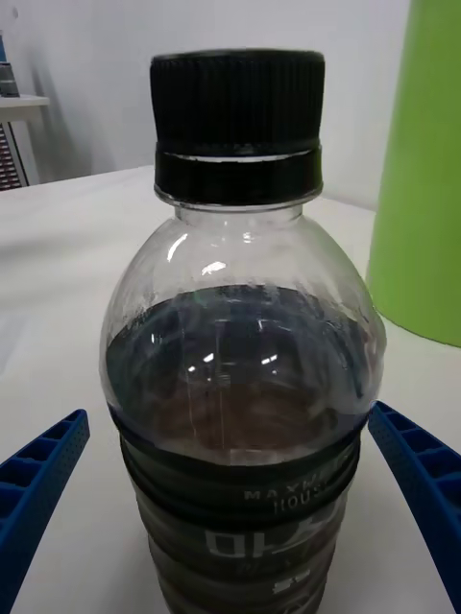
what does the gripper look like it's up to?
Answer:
Lining up to grasp a bottle.
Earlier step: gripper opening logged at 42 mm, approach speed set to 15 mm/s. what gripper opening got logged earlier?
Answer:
The gripper opening was logged at 42 mm.
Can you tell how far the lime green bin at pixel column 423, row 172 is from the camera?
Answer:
24.8 centimeters
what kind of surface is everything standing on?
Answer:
It's a plain white tabletop.
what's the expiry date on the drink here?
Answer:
Can't tell, no expiry date is visible in the photo.
